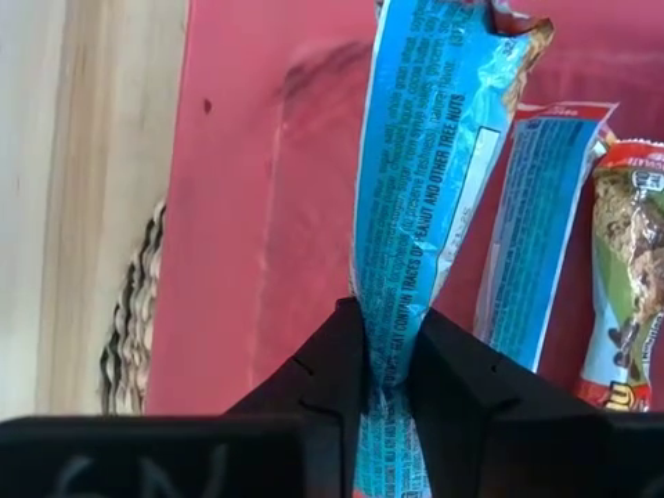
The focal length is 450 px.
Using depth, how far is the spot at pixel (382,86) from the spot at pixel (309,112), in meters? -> 0.125 meters.
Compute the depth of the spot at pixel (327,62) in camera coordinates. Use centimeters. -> 19.6 centimeters.
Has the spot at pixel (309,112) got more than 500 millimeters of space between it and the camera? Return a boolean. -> False
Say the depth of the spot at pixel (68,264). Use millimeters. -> 234 millimeters.
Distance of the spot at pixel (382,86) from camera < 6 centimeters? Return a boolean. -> False
